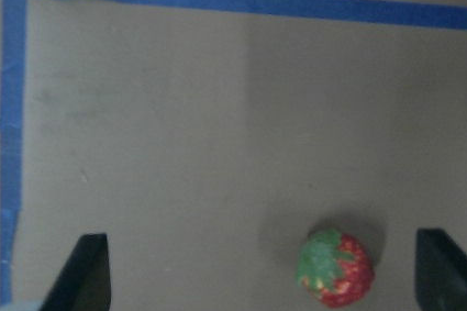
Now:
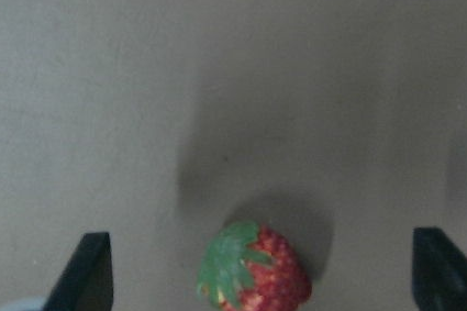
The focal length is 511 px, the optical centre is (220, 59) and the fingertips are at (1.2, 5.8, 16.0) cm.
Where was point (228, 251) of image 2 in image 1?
[322, 252]
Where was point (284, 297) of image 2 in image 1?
[363, 281]
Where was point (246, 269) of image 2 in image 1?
[337, 265]
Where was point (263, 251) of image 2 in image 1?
[346, 250]
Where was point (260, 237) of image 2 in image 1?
[343, 241]
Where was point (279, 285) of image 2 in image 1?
[360, 273]
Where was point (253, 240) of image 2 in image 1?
[339, 244]
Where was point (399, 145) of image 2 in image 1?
[432, 168]
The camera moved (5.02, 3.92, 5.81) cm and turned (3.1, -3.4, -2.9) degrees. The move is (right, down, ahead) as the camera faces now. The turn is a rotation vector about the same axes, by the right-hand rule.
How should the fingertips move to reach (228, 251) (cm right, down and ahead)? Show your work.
In image 1: (322, 252)
Lens distortion: small
Without the rotation = (322, 252) rotated by (-3.1, 3.4, 2.9) degrees = (346, 293)
Parallax in x = 346 - 228 = 118 px
Pixels from centre = 346 - 220 = 126 px
Depth = (focal length · move right - pixels from centre · move ahead) / parallax = (511 · 5.02 - 126 · 5.81) / 118 = (2565.22 - 732.06) / 118 = 1833.16 / 118 = 15.5 cm
Right of the camera = (x - centre x) · depth / focal length = (228 - 220) · 15.5 / 511 = 0.2 cm
Down from the camera = (y - centre y) · depth / focal length = (251 - 59) · 15.5 / 511 = 5.8 cm
From the fingertips = (right, down, depth) - fingertips = (0.2, 5.8, 15.5) - (1.2, 5.8, 16.0) = (-1.0, 0.0, -0.5) cm
Between the fingers? yes
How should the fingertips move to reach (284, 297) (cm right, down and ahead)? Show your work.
In image 1: (363, 281)
Lens distortion: small
Without the rotation = (363, 281) rotated by (-3.1, 3.4, 2.9) degrees = (388, 327)
Parallax in x = 388 - 284 = 104 px
Pixels from centre = 388 - 220 = 168 px
Depth = (focal length · move right - pixels from centre · move ahead) / parallax = (511 · 5.02 - 168 · 5.81) / 104 = (2565.22 - 976.08) / 104 = 1589.14 / 104 = 15.3 cm
Right of the camera = (x - centre x) · depth / focal length = (284 - 220) · 15.3 / 511 = 1.9 cm
Down from the camera = (y - centre y) · depth / focal length = (297 - 59) · 15.3 / 511 = 7.1 cm
From the fingertips = (right, down, depth) - fingertips = (1.9, 7.1, 15.3) - (1.2, 5.8, 16.0) = (0.7, 1.3, -0.7) cm
Between the fingers? maybe
